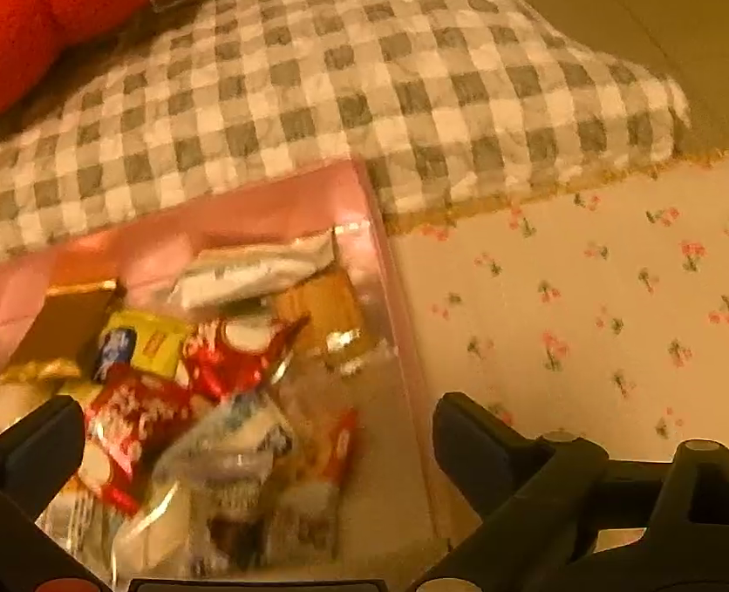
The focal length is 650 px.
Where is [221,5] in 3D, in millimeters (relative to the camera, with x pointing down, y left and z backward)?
(-204, 96, -417)

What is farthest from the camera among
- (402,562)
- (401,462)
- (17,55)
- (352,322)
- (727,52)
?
(727,52)

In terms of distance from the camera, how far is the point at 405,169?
13.19 inches

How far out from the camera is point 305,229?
1.132ft

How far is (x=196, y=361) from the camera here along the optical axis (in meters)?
0.269

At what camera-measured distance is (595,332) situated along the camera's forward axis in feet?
0.901

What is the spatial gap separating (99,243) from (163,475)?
0.513 feet

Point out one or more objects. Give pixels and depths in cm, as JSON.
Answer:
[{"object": "white packet", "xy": [251, 270], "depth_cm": 29.0}]

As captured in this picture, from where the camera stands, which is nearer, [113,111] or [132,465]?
[132,465]

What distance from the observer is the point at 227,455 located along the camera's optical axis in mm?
230

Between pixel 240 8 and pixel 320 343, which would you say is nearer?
pixel 320 343

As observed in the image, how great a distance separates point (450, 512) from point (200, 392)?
112 millimetres

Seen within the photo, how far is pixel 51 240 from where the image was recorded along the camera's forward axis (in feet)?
1.144

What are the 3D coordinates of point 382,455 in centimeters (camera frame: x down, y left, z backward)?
(6.4, -0.8, -25.9)

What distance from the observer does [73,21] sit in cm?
34.2

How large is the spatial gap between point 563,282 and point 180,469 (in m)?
0.188

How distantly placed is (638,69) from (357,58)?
0.537ft

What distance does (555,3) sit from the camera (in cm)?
114.6
